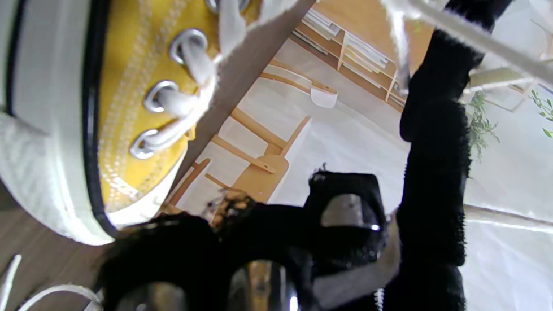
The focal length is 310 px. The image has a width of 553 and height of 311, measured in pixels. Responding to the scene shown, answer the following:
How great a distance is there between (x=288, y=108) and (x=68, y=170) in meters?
0.421

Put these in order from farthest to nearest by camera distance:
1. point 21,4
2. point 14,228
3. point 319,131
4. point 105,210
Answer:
point 319,131 → point 14,228 → point 105,210 → point 21,4

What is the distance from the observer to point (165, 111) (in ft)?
0.334

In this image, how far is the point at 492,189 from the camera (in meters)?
0.553

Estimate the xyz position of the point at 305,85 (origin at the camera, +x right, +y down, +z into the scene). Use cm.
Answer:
(5.1, -11.7, 51.9)

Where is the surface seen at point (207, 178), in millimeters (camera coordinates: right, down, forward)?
(-96, 33, 441)

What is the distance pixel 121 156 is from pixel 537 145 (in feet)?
2.431

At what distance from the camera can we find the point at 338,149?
510mm

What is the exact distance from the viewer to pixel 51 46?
8.0 cm

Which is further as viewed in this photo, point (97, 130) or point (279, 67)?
point (279, 67)

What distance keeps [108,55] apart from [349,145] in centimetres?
46.7

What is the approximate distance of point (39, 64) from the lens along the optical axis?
82mm

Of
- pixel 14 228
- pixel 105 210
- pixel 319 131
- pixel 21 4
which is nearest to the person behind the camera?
pixel 21 4

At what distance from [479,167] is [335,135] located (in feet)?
0.973

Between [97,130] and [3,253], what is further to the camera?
[3,253]

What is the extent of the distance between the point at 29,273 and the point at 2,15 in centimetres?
18.1

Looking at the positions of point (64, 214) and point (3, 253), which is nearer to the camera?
point (64, 214)

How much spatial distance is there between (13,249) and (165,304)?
0.150 m

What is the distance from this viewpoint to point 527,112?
23.09 inches

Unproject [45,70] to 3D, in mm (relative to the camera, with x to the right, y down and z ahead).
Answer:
(-58, -21, 82)

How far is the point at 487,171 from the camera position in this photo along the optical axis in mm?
561

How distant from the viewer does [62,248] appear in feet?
0.735

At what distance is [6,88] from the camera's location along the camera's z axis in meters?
0.085
